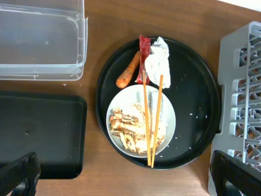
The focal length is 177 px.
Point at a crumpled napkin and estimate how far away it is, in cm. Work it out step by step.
Position in the image: (157, 62)
Endpoints: (156, 41), (158, 85)
Size in pixels = sqrt((158 - 156)^2 + (85 - 41)^2) = 44 px
Actual size ≈ 12.7 cm
Depth = focal length * actual size / size in pixels = 177 * 12.7 / 44 = 51.1 cm
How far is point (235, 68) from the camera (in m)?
0.50
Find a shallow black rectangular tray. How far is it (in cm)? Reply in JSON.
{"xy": [17, 130], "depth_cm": 41.3}
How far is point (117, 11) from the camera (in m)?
0.52
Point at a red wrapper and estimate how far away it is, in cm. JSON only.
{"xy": [143, 54], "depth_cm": 47.5}
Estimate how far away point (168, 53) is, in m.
0.52
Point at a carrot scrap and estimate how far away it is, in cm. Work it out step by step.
Position in the image: (128, 70)
Endpoints: (118, 87), (140, 58)
Size in pixels = sqrt((140 - 118)^2 + (87 - 58)^2) = 36 px
Actual size ≈ 10.1 cm
Depth = focal length * actual size / size in pixels = 177 * 10.1 / 36 = 49.7 cm
